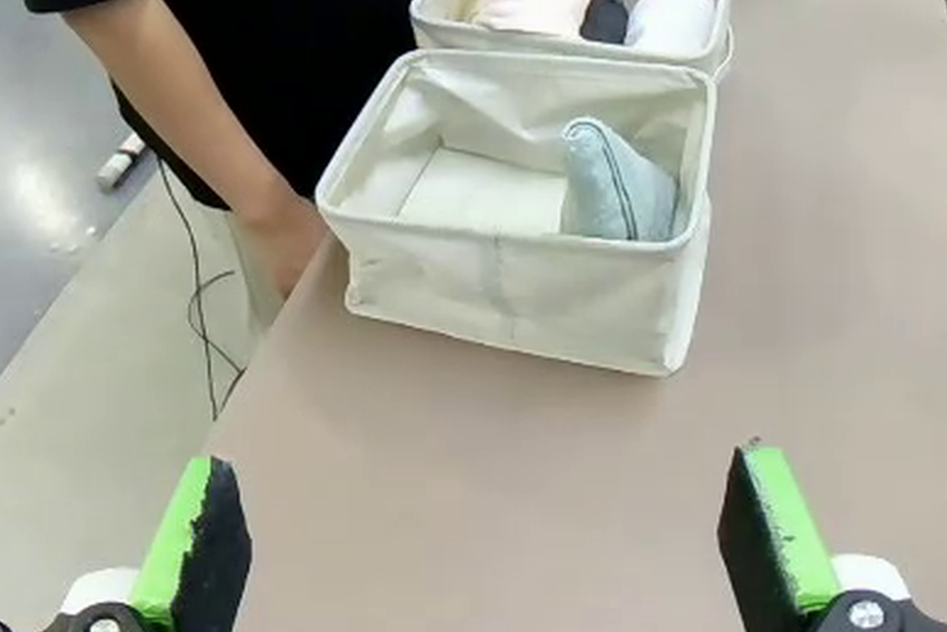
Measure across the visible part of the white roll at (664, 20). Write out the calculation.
Physical size ≈ 8.5 cm
Endpoints: (630, 15), (713, 27)
Size in pixels = √((713 − 630)² + (27 − 15)²) = 84 px
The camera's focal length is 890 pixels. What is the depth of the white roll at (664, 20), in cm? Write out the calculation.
Distance from the camera = focal length × physical size / size in pixels = 890 × 8.5 / 84 = 90.1 cm
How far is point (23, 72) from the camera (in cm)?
266.7
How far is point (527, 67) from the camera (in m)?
0.754
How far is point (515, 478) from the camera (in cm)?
61.3
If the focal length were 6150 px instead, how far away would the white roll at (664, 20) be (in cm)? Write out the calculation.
Distance from the camera = focal length × physical size / size in pixels = 6150 × 8.5 / 84 = 622.3 cm
